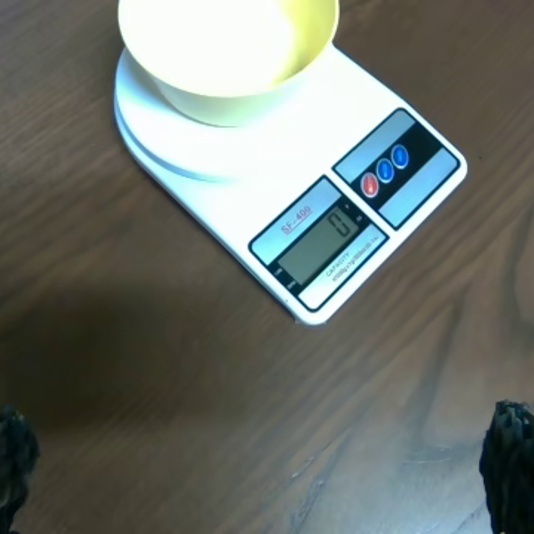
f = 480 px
Prompt: Does reaching the white scale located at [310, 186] mean moving the hand left or right?
Response: right

Prompt: How far left or right should I steer the arm to line up with the pale yellow bowl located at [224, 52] in cm? Round it.
Response: left: 2

Prompt: Given the gripper's current pointing direction, how far ahead of the fingertips is the white scale in cm? Round it. Leave out the unit.
Response: 21

